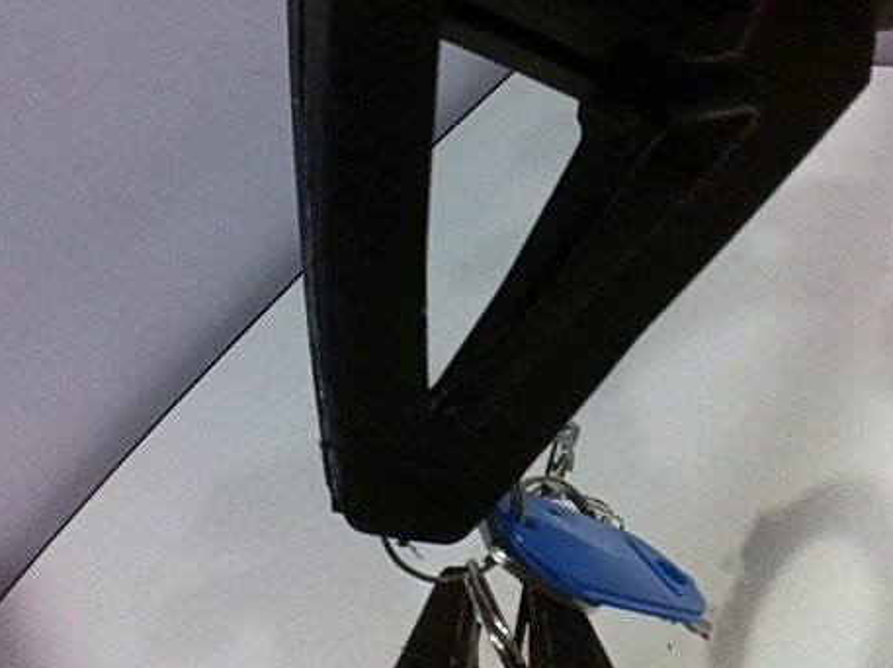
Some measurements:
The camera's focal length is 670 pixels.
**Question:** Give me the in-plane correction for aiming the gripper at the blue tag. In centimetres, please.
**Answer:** right: 1.4 cm, up: 0.6 cm

